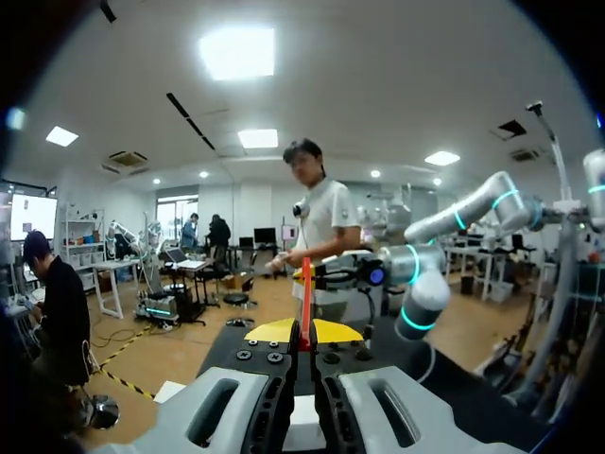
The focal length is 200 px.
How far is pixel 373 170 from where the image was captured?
4.426 meters

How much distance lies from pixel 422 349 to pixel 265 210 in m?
4.616

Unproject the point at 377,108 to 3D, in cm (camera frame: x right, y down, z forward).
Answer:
(88.8, -158.0, 204.8)

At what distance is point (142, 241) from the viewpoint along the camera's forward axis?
2368 millimetres

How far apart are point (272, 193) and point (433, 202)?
449.8cm

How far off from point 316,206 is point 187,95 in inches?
78.64

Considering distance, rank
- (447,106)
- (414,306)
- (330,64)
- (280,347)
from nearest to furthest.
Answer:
(280,347) < (414,306) < (330,64) < (447,106)

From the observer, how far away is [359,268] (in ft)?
1.374

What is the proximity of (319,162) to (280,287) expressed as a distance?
10.912 ft

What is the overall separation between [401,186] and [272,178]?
11.263 ft

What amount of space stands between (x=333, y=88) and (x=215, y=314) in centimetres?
316.0

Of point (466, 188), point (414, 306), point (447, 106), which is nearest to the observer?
point (414, 306)

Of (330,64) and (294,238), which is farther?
(294,238)

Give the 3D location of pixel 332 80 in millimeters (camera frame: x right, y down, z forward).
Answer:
(258, -1565, 1599)

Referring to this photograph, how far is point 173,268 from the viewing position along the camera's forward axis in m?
1.900

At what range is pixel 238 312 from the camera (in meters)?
2.542

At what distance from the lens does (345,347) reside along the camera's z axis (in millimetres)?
71

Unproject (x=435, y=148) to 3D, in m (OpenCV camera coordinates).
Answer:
(2.438, -1.634, 2.985)

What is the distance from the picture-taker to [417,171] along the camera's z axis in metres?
4.248

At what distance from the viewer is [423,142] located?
9.287 feet

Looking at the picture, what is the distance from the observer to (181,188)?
4631 mm

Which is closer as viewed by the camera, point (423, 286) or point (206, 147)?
point (423, 286)

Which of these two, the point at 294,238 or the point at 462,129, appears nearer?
the point at 462,129
